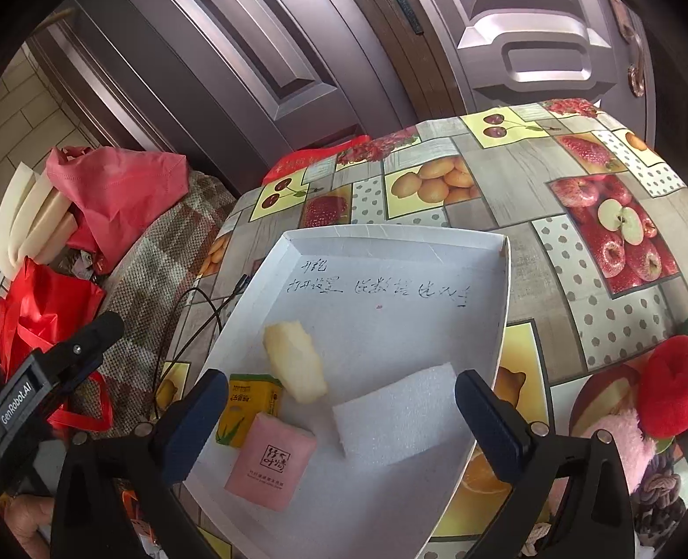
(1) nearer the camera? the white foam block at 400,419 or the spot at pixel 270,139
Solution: The white foam block at 400,419.
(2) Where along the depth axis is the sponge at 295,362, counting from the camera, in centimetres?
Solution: Approximately 19.2 centimetres.
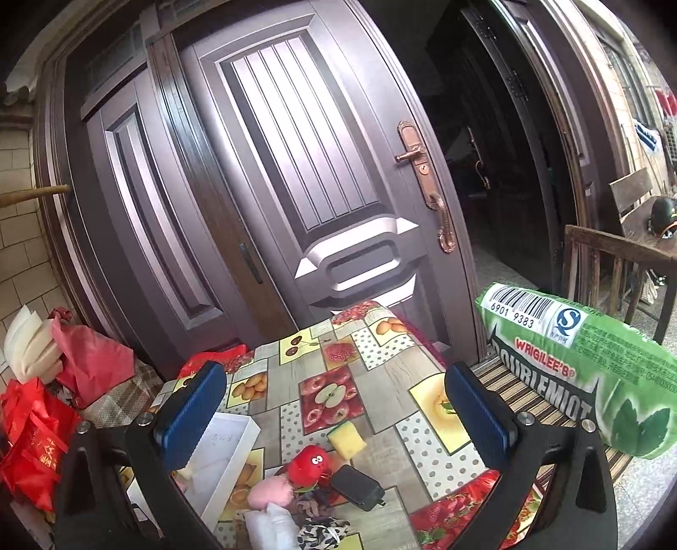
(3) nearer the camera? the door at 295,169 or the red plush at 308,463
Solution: The red plush.
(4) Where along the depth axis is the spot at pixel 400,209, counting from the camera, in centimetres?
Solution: Approximately 92.5 centimetres.
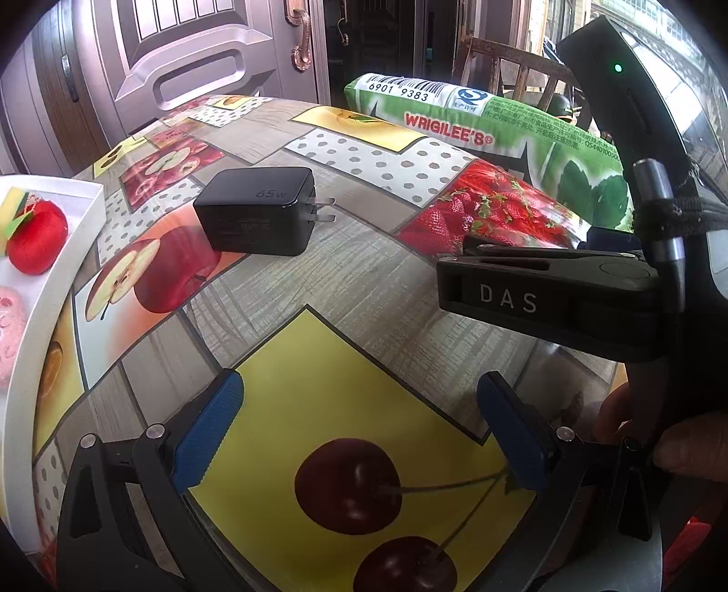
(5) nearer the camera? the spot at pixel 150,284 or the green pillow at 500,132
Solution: The spot at pixel 150,284.
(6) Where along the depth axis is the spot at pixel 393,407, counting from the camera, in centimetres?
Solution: Approximately 10.5 centimetres.
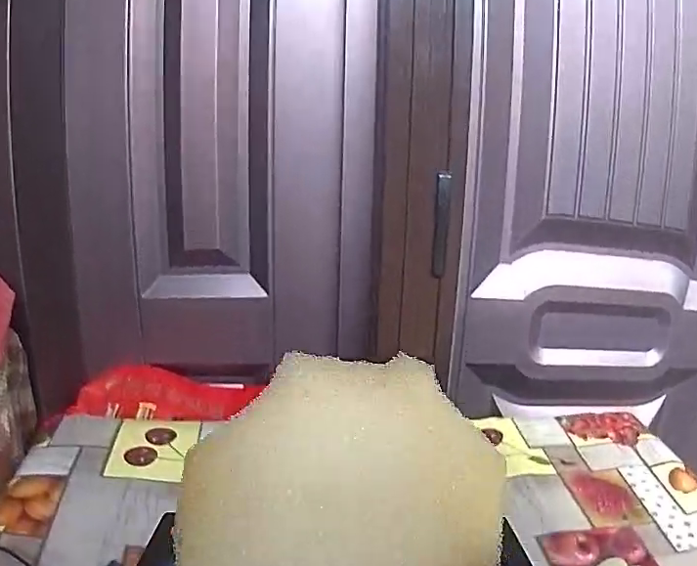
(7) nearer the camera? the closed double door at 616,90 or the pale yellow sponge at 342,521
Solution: The pale yellow sponge.
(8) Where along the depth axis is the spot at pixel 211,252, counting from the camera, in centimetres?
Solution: Approximately 93.3 centimetres.
